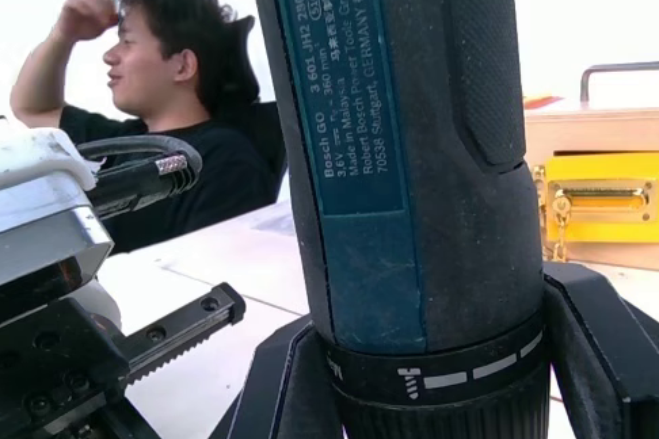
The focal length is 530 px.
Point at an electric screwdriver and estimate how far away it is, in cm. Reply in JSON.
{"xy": [395, 57], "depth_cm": 6.2}
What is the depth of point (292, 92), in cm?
6.8
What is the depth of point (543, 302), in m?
0.082
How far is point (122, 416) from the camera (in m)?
0.130
